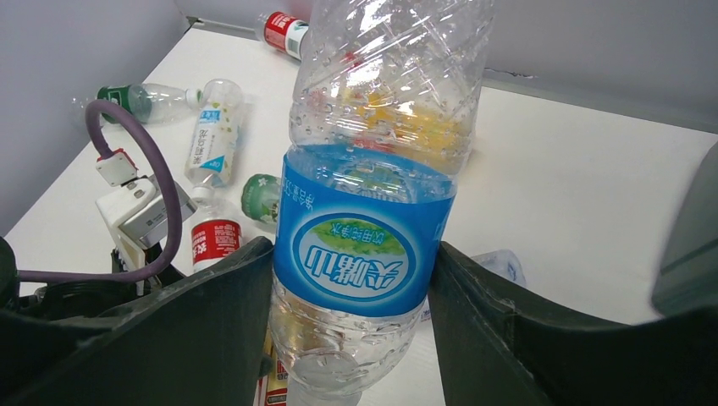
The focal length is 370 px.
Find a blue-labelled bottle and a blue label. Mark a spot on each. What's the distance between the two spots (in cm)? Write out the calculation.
Blue-labelled bottle: pixel (382, 152), depth ≈ 10.7 cm
Blue label: pixel (357, 241), depth ≈ 10.4 cm
Gap in the image plane ≈ 2.7 cm
Depth gap = 10.7 − 10.4 = 0.3 cm
Total distance = √(gap in the image plane² + depth gap²) = √(2.7² + 0.3²) = 2.7 cm
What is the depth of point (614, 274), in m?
0.43
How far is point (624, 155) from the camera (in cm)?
50.0
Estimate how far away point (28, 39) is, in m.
0.55
